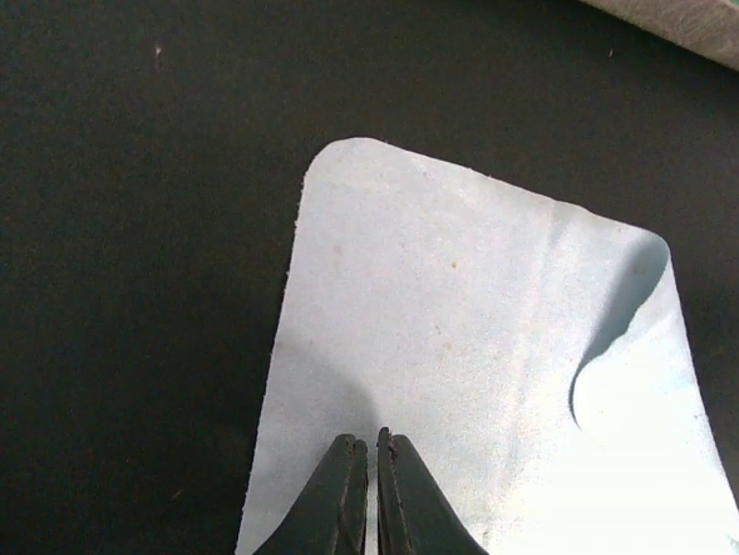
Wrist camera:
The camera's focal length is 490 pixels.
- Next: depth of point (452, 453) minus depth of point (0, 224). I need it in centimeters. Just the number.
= 2.8
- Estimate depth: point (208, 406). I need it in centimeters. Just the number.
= 9.0
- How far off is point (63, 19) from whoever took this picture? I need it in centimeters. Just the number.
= 8.2
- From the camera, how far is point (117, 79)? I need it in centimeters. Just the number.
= 8.5
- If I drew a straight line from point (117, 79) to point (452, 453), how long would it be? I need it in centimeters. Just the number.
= 9.8
